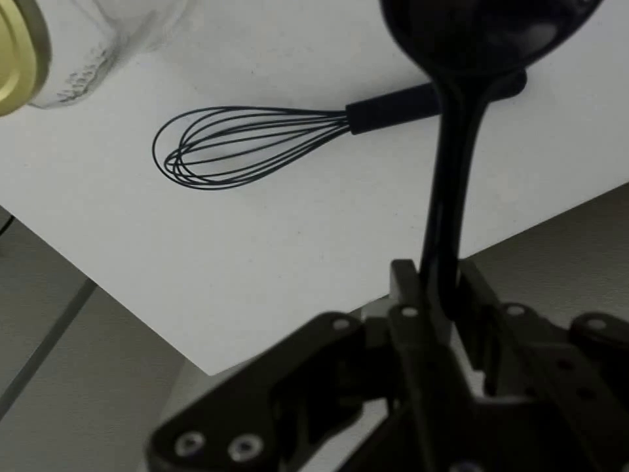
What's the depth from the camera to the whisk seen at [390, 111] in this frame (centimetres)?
32.8 centimetres

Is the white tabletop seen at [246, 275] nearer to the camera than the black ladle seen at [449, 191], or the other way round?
the black ladle

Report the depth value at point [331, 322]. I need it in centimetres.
12.0 centimetres

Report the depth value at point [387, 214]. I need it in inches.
15.8 inches

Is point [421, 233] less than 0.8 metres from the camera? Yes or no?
yes

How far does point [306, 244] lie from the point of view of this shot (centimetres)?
43.0 centimetres

